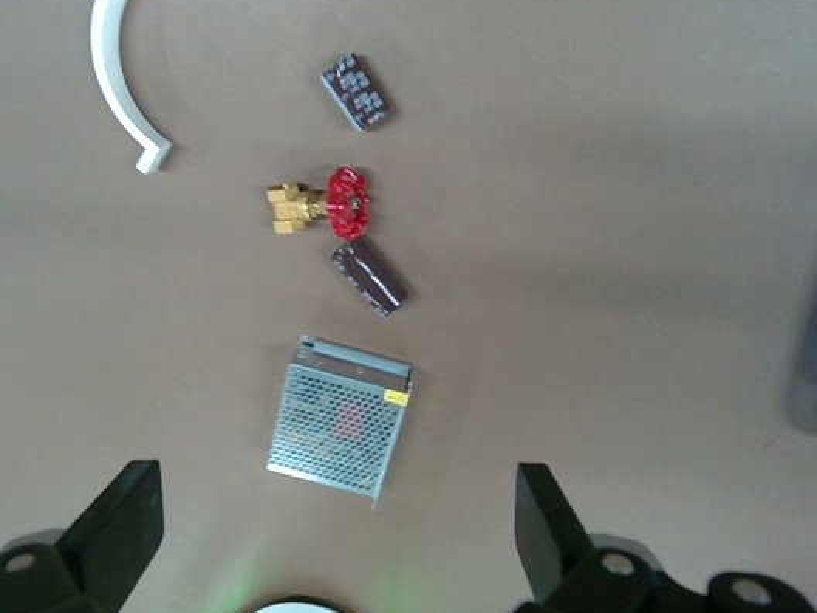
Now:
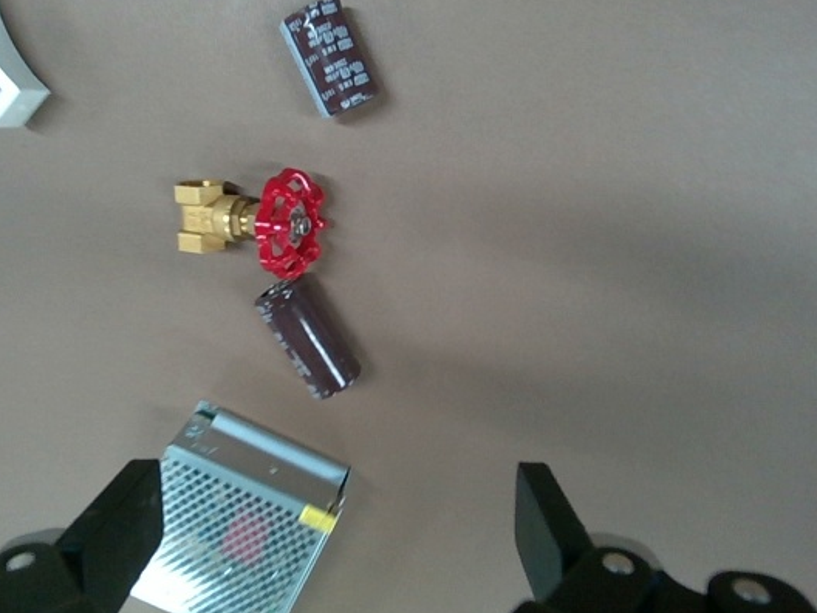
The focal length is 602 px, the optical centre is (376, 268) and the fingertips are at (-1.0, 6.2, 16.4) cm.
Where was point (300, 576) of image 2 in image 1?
[390, 441]
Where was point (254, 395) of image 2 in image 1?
[338, 325]
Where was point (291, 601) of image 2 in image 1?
[385, 467]
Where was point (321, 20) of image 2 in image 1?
[346, 71]
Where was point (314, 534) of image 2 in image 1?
[396, 408]
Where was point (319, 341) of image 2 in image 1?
[377, 278]
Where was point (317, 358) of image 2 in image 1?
[378, 289]
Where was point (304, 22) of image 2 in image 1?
[336, 74]
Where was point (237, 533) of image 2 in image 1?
[344, 416]
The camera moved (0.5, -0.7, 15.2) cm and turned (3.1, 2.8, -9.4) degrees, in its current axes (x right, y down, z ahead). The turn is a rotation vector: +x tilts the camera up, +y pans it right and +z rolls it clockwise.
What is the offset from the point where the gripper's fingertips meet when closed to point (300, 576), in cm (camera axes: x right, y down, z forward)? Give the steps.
Same point in image 1: (390, 441)
Lens distortion: small
Corrected for the turn = (390, 441) rotated by (-3.1, -2.8, 9.4) degrees = (329, 474)
Disparity in y = 474 - 576 = -102 px
Pixels from centre = 474 - 268 = 206 px
Depth = (focal length · move down - pixels from centre · move ahead) / disparity = (602 · (-0.7) - 206 · 15.2) / (-102) = (-421.4 - 3131.2) / (-102) = -3552.6 / (-102) = 34.8 cm
Right of the camera ≈ -4.4 cm
Down from the camera ≈ 18.0 cm
Offset = (right, down, depth) - fingertips = (-4.4, 18.0, 34.8) - (-1.0, 6.2, 16.4) = (-3.4, 11.8, 18.4) cm
Between the fingers? no
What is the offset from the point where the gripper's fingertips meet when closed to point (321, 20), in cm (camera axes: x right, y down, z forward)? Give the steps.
Same point in image 1: (346, 71)
Lens distortion: small
Corrected for the turn = (346, 71) rotated by (-3.1, -2.8, 9.4) degrees = (347, 101)
Disparity in y = 101 - 20 = 81 px
Pixels from centre = 101 - 268 = -167 px
Depth = (focal length · move down - pixels from centre · move ahead) / disparity = (602 · (-0.7) - (-167) · 15.2) / 81 = (-421.4 - (-2538.4)) / 81 = 2117 / 81 = 26.1 cm
Right of the camera = (x - centre x) · depth / focal length = (321 - 376) · 26.1 / 602 = -2.4 cm
Down from the camera = (y - centre y) · depth / focal length = (20 - 268) · 26.1 / 602 = -10.8 cm
Offset = (right, down, depth) - fingertips = (-2.4, -10.8, 26.1) - (-1.0, 6.2, 16.4) = (-1.4, -17.0, 9.7) cm
Between the fingers? no
